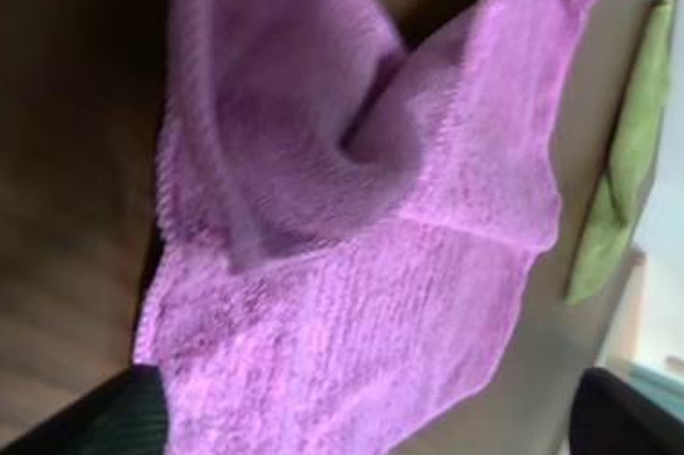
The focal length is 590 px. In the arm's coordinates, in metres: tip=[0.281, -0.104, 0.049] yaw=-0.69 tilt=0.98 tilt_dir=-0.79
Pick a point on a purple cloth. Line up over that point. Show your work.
Purple cloth: pixel (361, 202)
Going straight down, the gripper lands at: (114, 260)
Offset right in the picture: about 0.035 m
Offset up in the picture: about 0.011 m
Picture right, in the arm's axes = (cos(yaw), sin(yaw)) = (cos(-0.69), sin(-0.69)) = (0.771, -0.637)
Picture up, in the arm's axes = (-sin(yaw), cos(yaw)) = (0.637, 0.771)
Move = offset right * picture right + offset up * picture up = 0.035 * (0.771, -0.637) + 0.011 * (0.637, 0.771) = (0.034, -0.014) m
Goal = tip + move = (0.281, -0.104) + (0.034, -0.014) = (0.315, -0.118) m
Length of the move = sqrt(0.034^2 + (-0.014)^2) = 0.037 m
Already lined up (within 0.02 m)? 0.037 >= 0.02, so no
